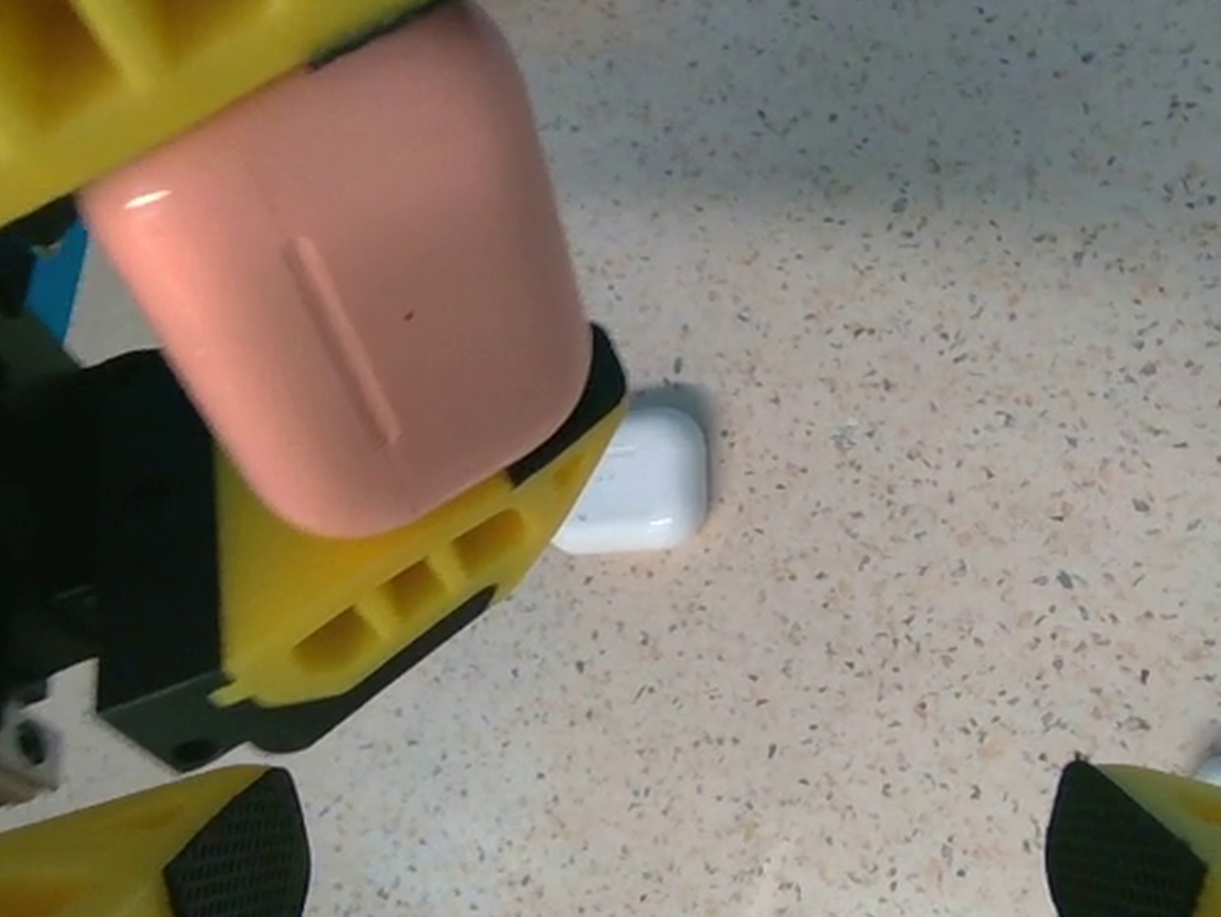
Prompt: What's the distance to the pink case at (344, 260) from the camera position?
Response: The camera is 9.0 centimeters from the pink case at (344, 260).

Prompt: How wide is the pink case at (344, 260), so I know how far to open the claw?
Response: Somewhere near 4.1 centimeters.

